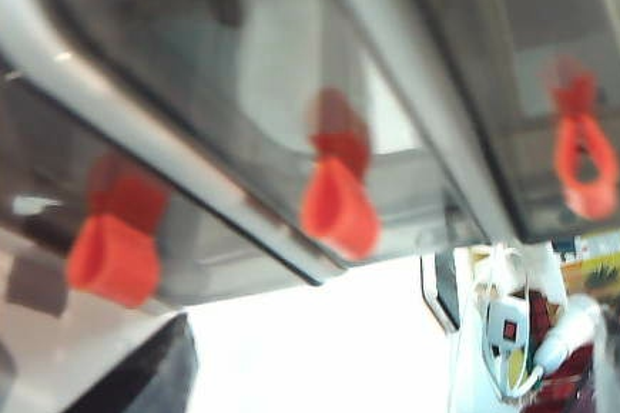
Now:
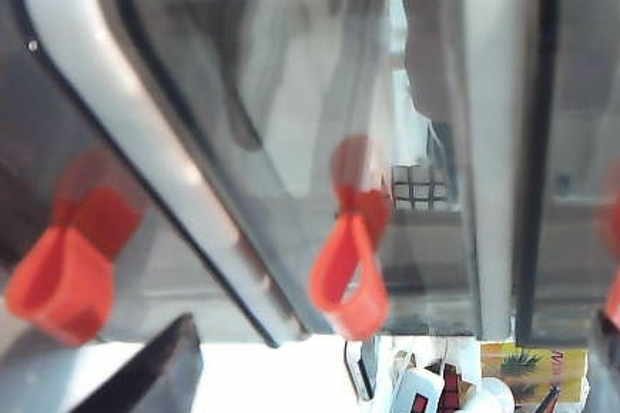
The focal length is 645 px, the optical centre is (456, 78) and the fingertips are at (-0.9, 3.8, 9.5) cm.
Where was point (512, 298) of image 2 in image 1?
[498, 203]
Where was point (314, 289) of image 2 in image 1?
[307, 221]
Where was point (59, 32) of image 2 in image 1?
[27, 58]
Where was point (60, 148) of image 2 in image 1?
[79, 153]
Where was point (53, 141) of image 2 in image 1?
[71, 148]
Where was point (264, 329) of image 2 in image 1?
[300, 270]
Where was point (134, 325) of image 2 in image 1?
[200, 290]
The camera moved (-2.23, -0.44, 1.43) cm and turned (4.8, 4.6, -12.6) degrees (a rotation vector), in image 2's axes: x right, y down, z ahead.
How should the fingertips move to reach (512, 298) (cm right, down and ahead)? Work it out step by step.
Match in image 1: (498, 203)
Lens distortion: small
With the camera's turn undone = (498, 203) rotated by (-4.8, -4.6, 12.6) degrees = (412, 260)
Parallax in x = 412 - 512 = -100 px
Pixels from centre = 412 - 456 = -44 px
Depth = (focal length · move right - pixels from centre · move ahead) / parallax = (645 · (-2.23) - (-44) · 1.43) / (-100) = (-1438.35 - (-62.92)) / (-100) = -1375.43 / (-100) = 13.8 cm
Right of the camera = (x - centre x) · depth / focal length = (512 - 456) · 13.8 / 645 = 1.2 cm
Down from the camera = (y - centre y) · depth / focal length = (298 - 78) · 13.8 / 645 = 4.7 cm
From the fingertips = (right, down, depth) - fingertips = (1.2, 4.7, 13.8) - (-0.9, 3.8, 9.5) = (2.1, 0.9, 4.3) cm
Between the fingers? no
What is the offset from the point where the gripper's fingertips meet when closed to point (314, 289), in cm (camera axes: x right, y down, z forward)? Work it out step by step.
Match in image 1: (307, 221)
Lens distortion: small
With the camera's turn undone = (307, 221) rotated by (-4.8, -4.6, 12.6) degrees = (213, 239)
Parallax in x = 213 - 314 = -101 px
Pixels from centre = 213 - 456 = -243 px
Depth = (focal length · move right - pixels from centre · move ahead) / parallax = (645 · (-2.23) - (-243) · 1.43) / (-101) = (-1438.35 - (-347.49)) / (-101) = -1090.86 / (-101) = 10.8 cm
Right of the camera = (x - centre x) · depth / focal length = (314 - 456) · 10.8 / 645 = -2.4 cm
Down from the camera = (y - centre y) · depth / focal length = (289 - 78) · 10.8 / 645 = 3.5 cm
From the fingertips = (right, down, depth) - fingertips = (-2.4, 3.5, 10.8) - (-0.9, 3.8, 9.5) = (-1.5, -0.3, 1.3) cm
Between the fingers? maybe
